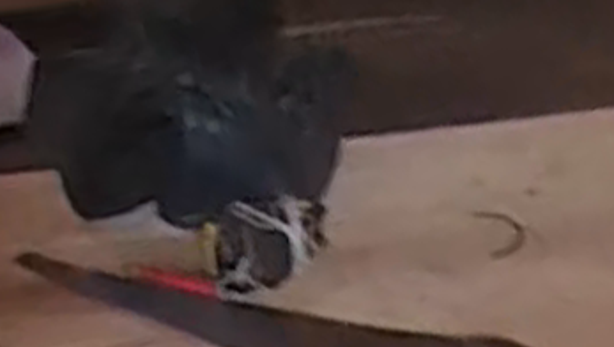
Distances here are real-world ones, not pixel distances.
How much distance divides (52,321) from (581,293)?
0.412 metres

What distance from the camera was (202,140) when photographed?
3.805 ft

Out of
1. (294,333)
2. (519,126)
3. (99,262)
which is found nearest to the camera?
(294,333)

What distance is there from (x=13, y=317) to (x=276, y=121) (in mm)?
268

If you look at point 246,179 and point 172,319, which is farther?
point 246,179

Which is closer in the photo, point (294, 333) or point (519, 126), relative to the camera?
point (294, 333)

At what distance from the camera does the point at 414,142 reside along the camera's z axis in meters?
1.244

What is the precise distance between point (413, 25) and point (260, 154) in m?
0.250

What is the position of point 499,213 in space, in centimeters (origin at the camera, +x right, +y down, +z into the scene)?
(16.3, 3.3, 113.8)

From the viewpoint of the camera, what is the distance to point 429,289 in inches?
41.38

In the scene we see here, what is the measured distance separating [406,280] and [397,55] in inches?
10.28

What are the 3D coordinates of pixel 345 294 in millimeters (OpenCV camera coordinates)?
(31, 96, 1072)

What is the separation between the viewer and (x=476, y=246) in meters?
1.094

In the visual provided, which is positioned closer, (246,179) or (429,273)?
(429,273)

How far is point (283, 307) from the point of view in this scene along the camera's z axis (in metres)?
1.071

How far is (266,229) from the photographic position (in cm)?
107.3

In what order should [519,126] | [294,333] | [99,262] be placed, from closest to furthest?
[294,333]
[99,262]
[519,126]

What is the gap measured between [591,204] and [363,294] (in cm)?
22.9

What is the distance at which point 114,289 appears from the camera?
3.617 feet

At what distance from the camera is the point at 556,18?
55.71 inches

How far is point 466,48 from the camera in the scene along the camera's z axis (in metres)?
1.320

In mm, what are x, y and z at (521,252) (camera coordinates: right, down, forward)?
(175, 64, 1102)

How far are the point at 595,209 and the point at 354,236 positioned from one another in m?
0.210
